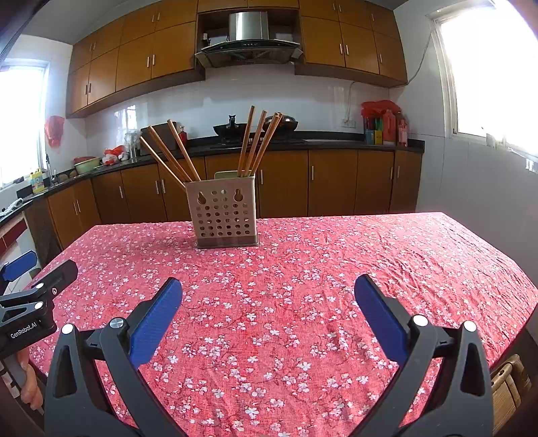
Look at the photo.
the perforated utensil holder seen at (221, 205) broader than 7 centimeters
Yep
What distance separates the chopstick seen at (243, 155) from the red flowered cloth seen at (269, 346) in centimeters? Use a full sentence.
The 3D distance between the chopstick seen at (243, 155) and the red flowered cloth seen at (269, 346) comes to 29.6 centimeters.
